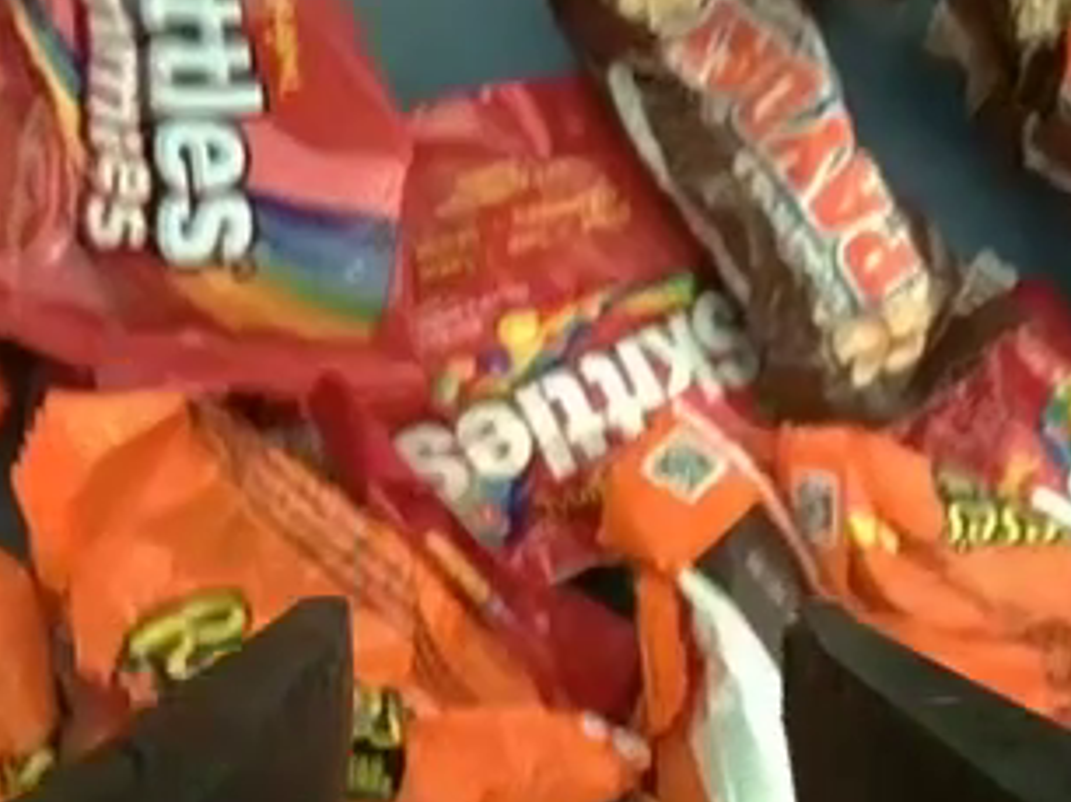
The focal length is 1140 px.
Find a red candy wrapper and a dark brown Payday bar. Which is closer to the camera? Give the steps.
Red candy wrapper: at (127, 180), depth ≈ 12.7 cm
Dark brown Payday bar: at (687, 22), depth ≈ 16.0 cm
Compare the depths: 12.7 < 16.0
Closer: red candy wrapper
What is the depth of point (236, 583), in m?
0.120
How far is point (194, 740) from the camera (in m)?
0.073
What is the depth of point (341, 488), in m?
0.130
